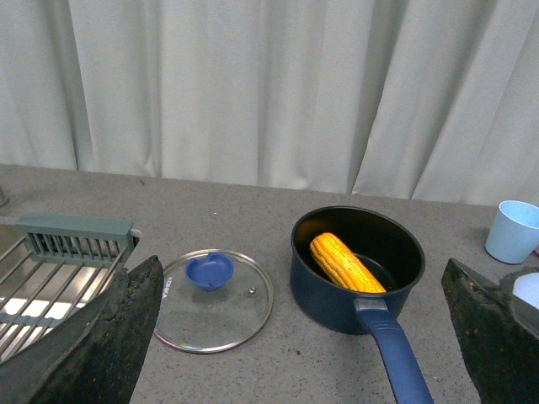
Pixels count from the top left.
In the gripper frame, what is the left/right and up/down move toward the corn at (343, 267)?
You'd move 87 mm to the right and 219 mm down.
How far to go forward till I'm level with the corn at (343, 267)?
Close to 261 mm.
